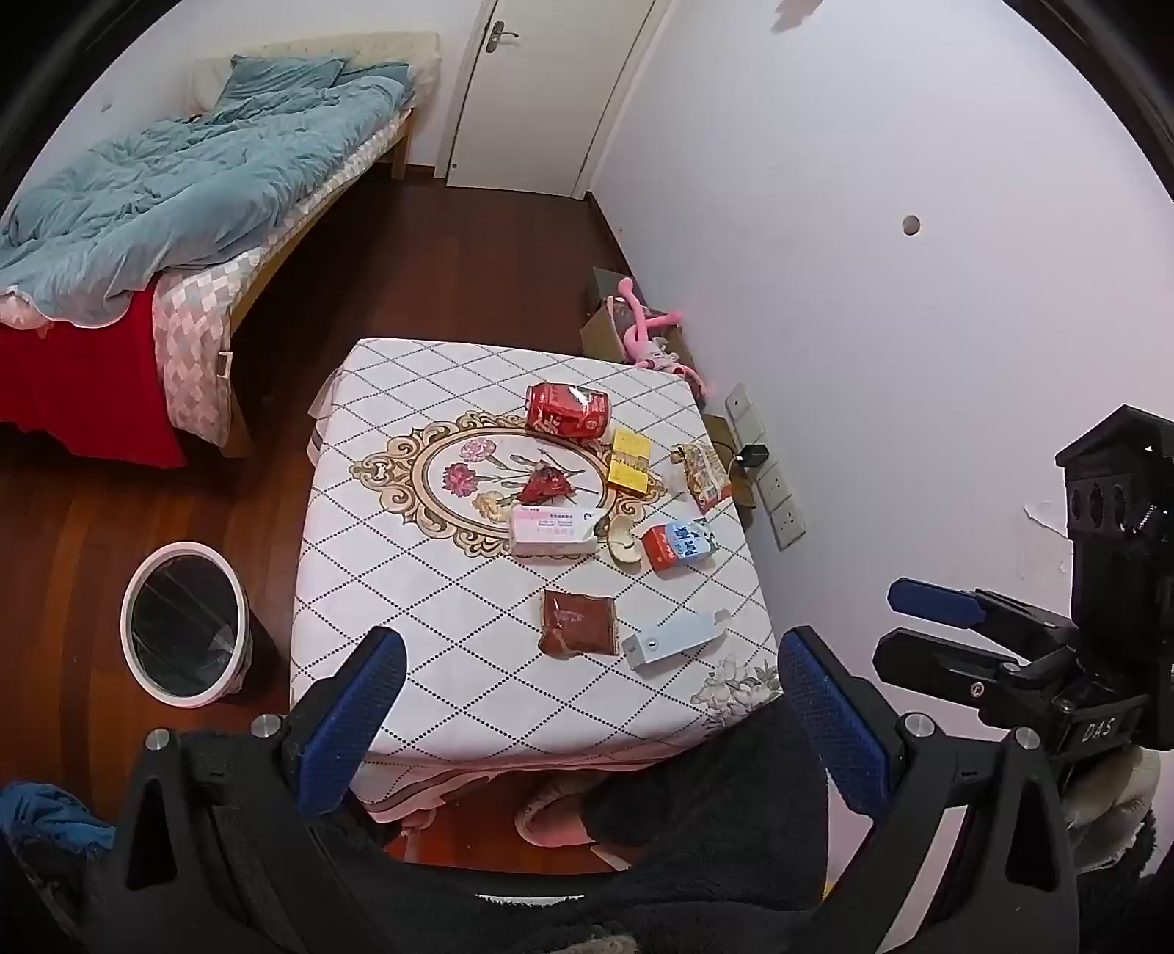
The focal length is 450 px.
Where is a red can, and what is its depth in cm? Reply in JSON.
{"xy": [569, 412], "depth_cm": 56.9}
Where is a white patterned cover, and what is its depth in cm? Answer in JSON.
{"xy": [483, 707], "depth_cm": 39.2}
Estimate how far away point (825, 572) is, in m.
0.840
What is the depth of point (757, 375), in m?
1.052
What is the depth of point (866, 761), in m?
0.064
